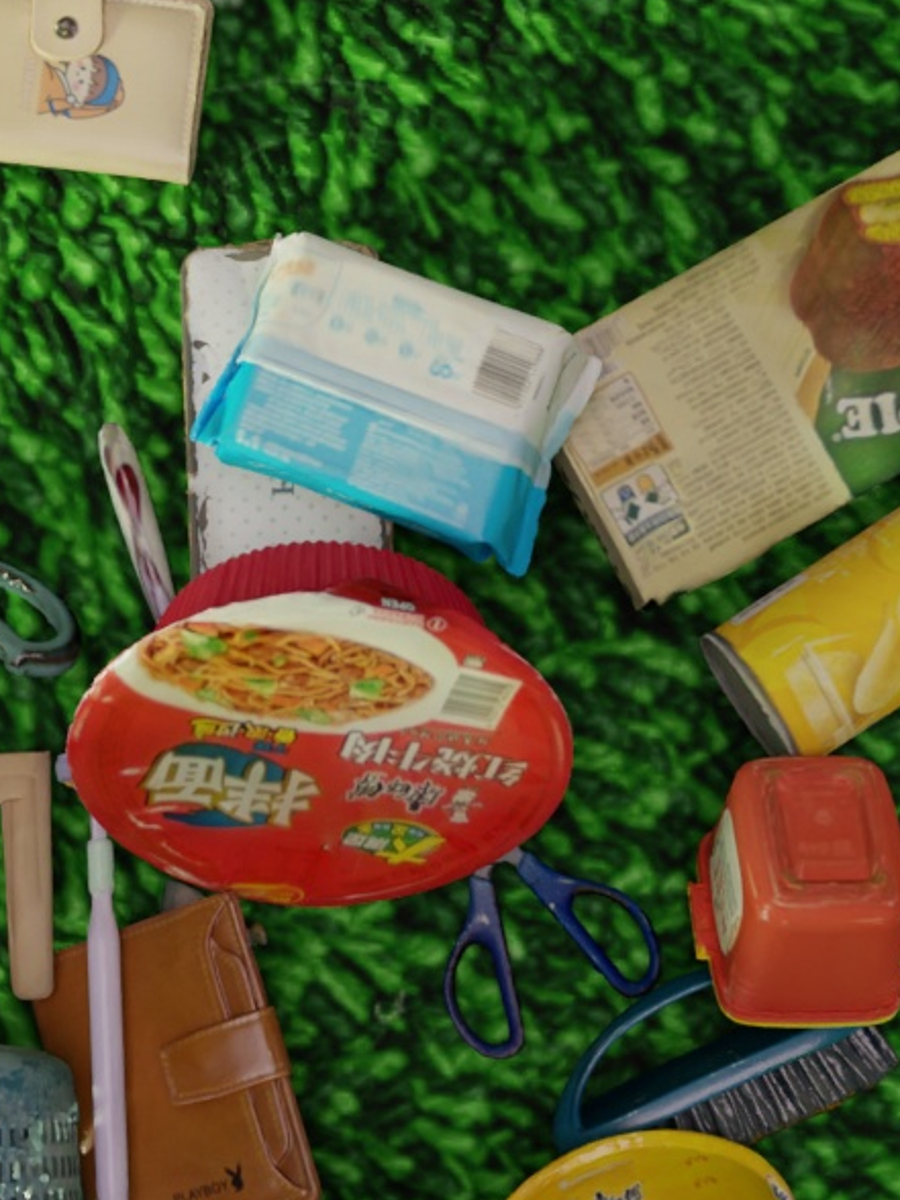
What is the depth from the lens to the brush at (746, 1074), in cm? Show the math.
Edges: (567, 1081), (897, 1061)
Physical size across the view ~ 13.5 cm
Size in pixels = sqrt((897 - 567)**2 + (1081 - 1061)**2) = 331 px
Focal length ~ 1870 px
Depth = focal length * physical size / size in pixels = 1870 * 13.5 / 331 = 76.3 cm
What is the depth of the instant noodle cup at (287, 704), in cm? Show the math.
Edges: (64, 745), (573, 742)
Physical size across the view ~ 19.8 cm
Size in pixels = sqrt((573 - 64)**2 + (745 - 742)**2) = 509 px
Depth = focal length * physical size / size in pixels = 1870 * 19.8 / 509 = 72.7 cm
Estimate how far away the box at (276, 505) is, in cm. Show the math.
Edges: (241, 244), (286, 545)
Physical size across the view ~ 12.7 cm
Size in pixels = sqrt((286 - 241)**2 + (545 - 244)**2) = 304 px
Depth = focal length * physical size / size in pixels = 1870 * 12.7 / 304 = 78.1 cm
